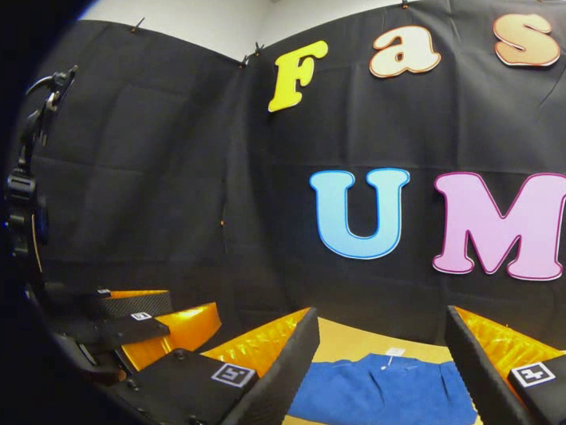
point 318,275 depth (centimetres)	95.1
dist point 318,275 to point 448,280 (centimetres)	49.1
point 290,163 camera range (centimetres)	98.0
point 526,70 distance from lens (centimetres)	32.5
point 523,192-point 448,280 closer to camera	point 523,192
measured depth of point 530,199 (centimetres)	38.0
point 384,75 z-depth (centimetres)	65.8
